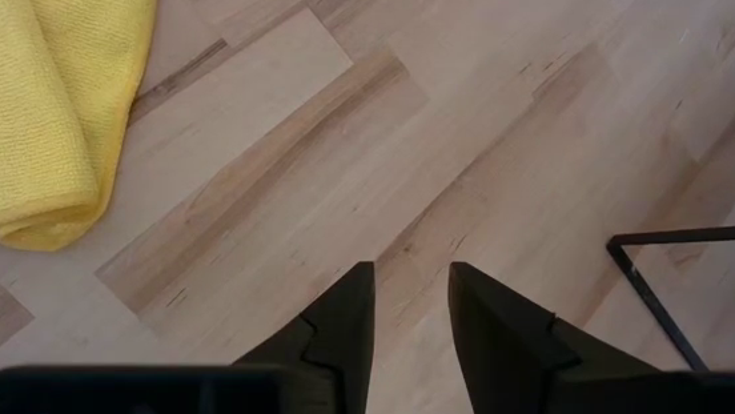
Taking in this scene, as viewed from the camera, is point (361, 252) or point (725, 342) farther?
point (725, 342)

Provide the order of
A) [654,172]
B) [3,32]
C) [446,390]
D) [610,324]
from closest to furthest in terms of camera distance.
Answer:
[3,32] → [446,390] → [610,324] → [654,172]

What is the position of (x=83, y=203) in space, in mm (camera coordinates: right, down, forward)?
(-126, -2, 191)

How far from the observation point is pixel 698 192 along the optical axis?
1.128 feet

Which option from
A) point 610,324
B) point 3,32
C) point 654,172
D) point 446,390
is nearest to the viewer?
point 3,32

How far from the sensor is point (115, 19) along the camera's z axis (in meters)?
0.210

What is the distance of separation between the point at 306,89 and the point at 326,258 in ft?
0.319

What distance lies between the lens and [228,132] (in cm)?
23.3

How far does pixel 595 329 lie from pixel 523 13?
229mm

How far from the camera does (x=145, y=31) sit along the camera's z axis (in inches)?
8.54

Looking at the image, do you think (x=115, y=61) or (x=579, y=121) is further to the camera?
(x=579, y=121)

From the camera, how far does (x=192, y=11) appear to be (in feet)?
0.760

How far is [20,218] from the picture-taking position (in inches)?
7.25

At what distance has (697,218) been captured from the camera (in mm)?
341

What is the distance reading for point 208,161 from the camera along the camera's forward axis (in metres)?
0.229

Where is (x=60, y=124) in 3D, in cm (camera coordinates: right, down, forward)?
(-13.5, -3.6, 19.1)

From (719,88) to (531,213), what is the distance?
0.228m

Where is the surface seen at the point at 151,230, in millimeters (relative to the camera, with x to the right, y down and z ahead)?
(-109, 12, 218)

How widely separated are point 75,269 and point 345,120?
15.8 cm

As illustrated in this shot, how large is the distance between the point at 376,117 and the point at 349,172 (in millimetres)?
38

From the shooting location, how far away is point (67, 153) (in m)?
0.190

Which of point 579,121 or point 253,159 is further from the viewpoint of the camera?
point 579,121

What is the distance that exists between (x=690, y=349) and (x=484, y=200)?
0.704 ft
